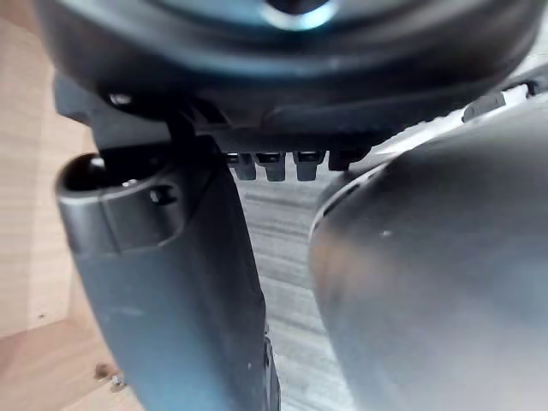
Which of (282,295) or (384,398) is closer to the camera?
(384,398)

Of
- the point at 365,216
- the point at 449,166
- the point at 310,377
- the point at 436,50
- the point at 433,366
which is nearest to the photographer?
the point at 436,50

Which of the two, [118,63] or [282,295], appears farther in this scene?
[282,295]

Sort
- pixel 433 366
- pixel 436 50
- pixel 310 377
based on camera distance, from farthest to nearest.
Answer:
1. pixel 310 377
2. pixel 433 366
3. pixel 436 50

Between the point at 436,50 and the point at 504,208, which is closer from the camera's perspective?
the point at 436,50

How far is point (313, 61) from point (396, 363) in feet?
0.343

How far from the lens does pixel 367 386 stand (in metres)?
0.110

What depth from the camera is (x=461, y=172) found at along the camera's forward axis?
4.59 inches

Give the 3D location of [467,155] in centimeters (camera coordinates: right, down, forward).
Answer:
(9.1, -2.6, 12.5)

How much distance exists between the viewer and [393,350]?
0.096 metres

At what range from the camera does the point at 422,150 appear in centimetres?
14.2

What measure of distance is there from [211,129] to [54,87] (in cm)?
2.9

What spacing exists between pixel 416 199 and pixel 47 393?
772mm

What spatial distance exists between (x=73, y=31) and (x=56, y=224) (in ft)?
3.081

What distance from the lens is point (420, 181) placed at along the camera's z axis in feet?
0.417

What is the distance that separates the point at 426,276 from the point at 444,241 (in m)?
0.015

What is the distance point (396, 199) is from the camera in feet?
0.427

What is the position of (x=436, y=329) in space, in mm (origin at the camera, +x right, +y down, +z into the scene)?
(58, 44, 94)

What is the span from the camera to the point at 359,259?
5.36 inches

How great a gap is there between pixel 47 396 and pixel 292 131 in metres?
0.762

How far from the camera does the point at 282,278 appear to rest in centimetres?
62.1

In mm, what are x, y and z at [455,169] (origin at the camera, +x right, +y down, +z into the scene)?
(82, -18, 120)

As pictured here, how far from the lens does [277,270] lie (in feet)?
2.052
